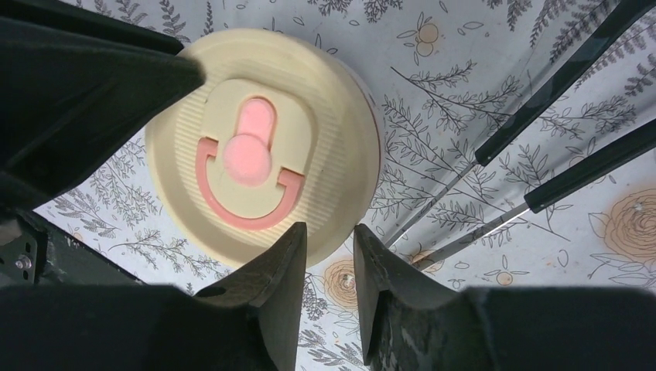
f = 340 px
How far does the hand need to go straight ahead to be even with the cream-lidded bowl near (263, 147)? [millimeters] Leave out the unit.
28
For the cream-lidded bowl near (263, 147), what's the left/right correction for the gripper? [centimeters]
2.9 to the left
